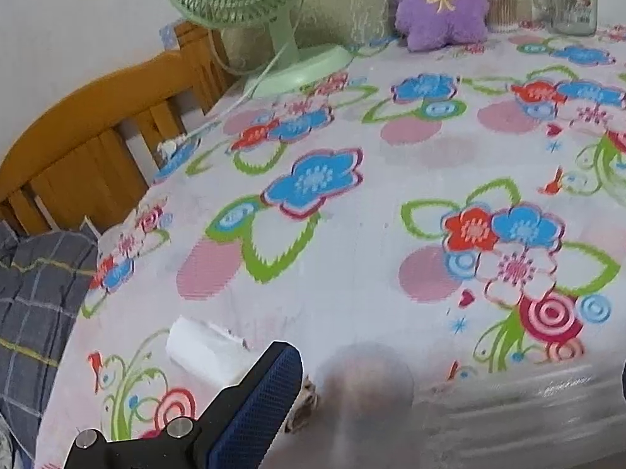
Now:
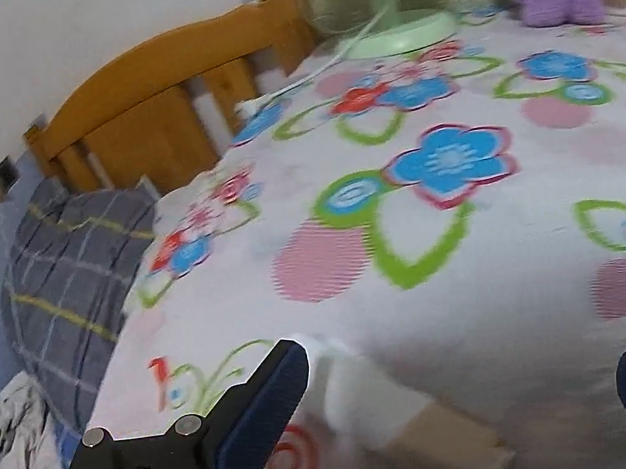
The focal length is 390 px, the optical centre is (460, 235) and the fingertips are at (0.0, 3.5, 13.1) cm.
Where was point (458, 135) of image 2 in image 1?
[323, 159]
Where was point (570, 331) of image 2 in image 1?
[376, 306]
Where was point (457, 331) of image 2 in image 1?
[294, 310]
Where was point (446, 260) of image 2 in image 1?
[295, 259]
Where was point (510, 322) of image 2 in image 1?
[333, 301]
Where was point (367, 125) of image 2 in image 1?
[257, 157]
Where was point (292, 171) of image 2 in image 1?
[196, 200]
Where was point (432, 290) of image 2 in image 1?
[281, 282]
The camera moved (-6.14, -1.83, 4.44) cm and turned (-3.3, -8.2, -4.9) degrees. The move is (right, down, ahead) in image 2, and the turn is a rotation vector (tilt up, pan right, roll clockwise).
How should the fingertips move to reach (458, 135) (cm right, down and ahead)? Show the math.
Match in image 1: (323, 159)
Lens distortion: too large to triangulate
Depth ≈ 27.0 cm
Right of the camera ≈ -0.1 cm
Down from the camera ≈ -7.1 cm
From the fingertips = (right, down, depth) - fingertips = (-0.1, -7.1, 27.0) - (0.0, 3.5, 13.1) = (-0.1, -10.6, 13.9) cm
Would the fingertips close on that exact spot? no
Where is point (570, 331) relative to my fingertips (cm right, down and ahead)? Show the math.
Match in image 1: (376, 306)
Lens distortion: small
Without the rotation = (376, 306) rotated by (3.3, 8.2, 4.9) degrees = (429, 277)
Disparity in x = 429 - 570 = -141 px
Pixels from centre = 429 - 460 = -31 px
Depth = (focal length · move right - pixels from centre · move ahead) / disparity = (390 · (-6.14) - (-31) · 4.44) / (-141) = (-2394.6 - (-137.64)) / (-141) = -2256.96 / (-141) = 16.0 cm
Right of the camera ≈ 4.8 cm
Down from the camera ≈ 4.2 cm
From the fingertips = (right, down, depth) - fingertips = (4.8, 4.2, 16.0) - (0.0, 3.5, 13.1) = (4.8, 0.7, 2.9) cm
Would the fingertips close on that exact spot? no
